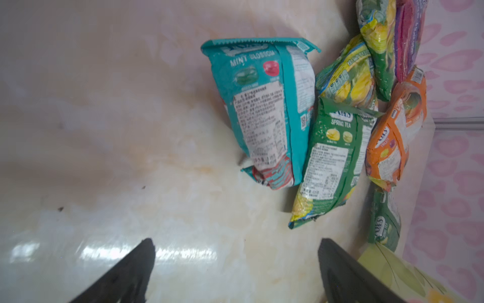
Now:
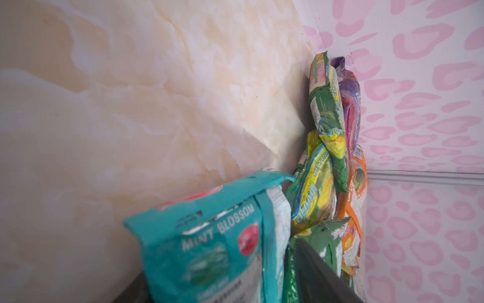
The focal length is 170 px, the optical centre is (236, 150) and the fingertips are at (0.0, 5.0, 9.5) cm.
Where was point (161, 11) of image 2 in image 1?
out of view
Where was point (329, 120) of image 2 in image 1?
[370, 6]
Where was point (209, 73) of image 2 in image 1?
out of view
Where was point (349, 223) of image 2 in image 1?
[389, 136]
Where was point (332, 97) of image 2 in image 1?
out of view
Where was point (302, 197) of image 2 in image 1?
[332, 77]
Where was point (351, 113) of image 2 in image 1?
[407, 16]
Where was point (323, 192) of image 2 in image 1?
[357, 85]
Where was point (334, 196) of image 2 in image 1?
[374, 104]
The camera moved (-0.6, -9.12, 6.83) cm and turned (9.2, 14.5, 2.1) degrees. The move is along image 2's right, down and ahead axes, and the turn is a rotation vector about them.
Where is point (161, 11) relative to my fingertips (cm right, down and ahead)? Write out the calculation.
Match in image 1: out of view, so can't triangulate
Depth ≈ 9.5 cm
Right of the camera ≈ -4.2 cm
Down from the camera ≈ -7.3 cm
From the fingertips = (right, down, depth) − fingertips = (-4.2, -7.3, 9.5) − (0.0, 5.0, 9.5) = (-4.2, -12.3, 0.0) cm
Would closing now pinch that exact spot? no
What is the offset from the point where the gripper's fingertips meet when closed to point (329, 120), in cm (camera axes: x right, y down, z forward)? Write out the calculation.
Match in image 1: (370, 6)
Lens distortion: small, but non-square pixels can throw off triangulation
Depth ≈ 17.3 cm
Right of the camera ≈ 9.5 cm
Down from the camera ≈ -2.9 cm
From the fingertips = (right, down, depth) − fingertips = (9.5, -2.9, 17.3) − (0.0, 5.0, 9.5) = (9.5, -7.9, 7.8) cm
Would closing now pinch that exact spot? no
